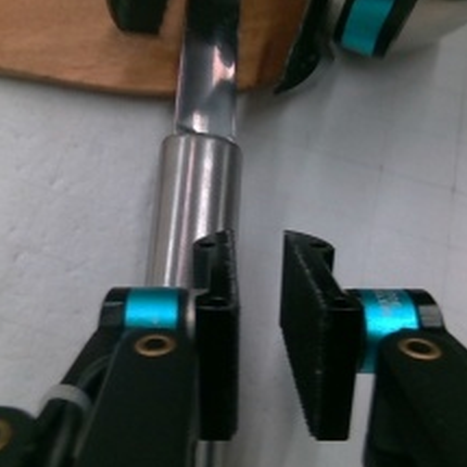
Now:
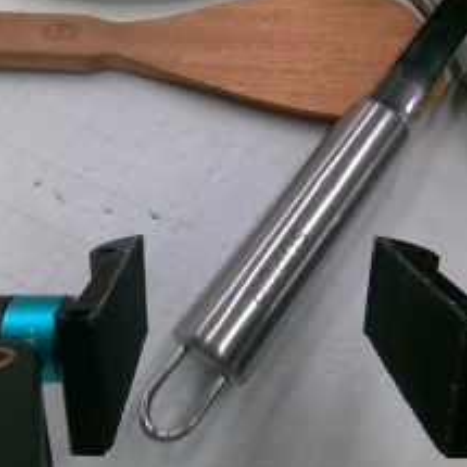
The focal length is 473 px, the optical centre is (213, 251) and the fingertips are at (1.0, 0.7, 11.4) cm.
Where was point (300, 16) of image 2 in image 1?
out of view
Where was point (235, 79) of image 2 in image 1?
[70, 63]
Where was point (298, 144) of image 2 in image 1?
[151, 130]
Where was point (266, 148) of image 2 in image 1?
[114, 141]
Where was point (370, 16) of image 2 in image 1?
out of view
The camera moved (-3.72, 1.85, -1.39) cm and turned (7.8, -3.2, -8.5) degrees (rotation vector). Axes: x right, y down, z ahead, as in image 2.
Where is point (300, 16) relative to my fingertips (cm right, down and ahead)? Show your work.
In image 1: out of view, so can't triangulate
Depth by eye ≈ 19.2 cm
Right of the camera = (x - centre x) * depth / focal length = (300 - 213) * 19.2 / 473 = 3.5 cm
Down from the camera = (y - centre y) * depth / focal length = (16 - 251) * 19.2 / 473 = -9.5 cm
From the fingertips = (right, down, depth) - fingertips = (3.5, -9.5, 19.2) - (1.0, 0.7, 11.4) = (2.5, -10.2, 7.8) cm
Between the fingers? no
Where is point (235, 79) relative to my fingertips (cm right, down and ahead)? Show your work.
In image 1: (70, 63)
Lens distortion: small
With the camera's turn undone = (70, 63) rotated by (-7.8, 3.2, 8.5) degrees = (127, 120)
Shift in x = 127 - 235 = -108 px
Pixels from centre = 127 - 213 = -86 px
Depth = (focal length * move right - pixels from centre * move ahead) / shift = (473 * (-3.72) - (-86) * (-1.39)) / (-108) = (-1759.56 - 119.54) / (-108) = -1879.1 / (-108) = 17.4 cm
Right of the camera = (x - centre x) * depth / focal length = (235 - 213) * 17.4 / 473 = 0.8 cm
Down from the camera = (y - centre y) * depth / focal length = (79 - 251) * 17.4 / 473 = -6.3 cm
From the fingertips = (right, down, depth) - fingertips = (0.8, -6.3, 17.4) - (1.0, 0.7, 11.4) = (-0.2, -7.0, 6.0) cm
Between the fingers? no
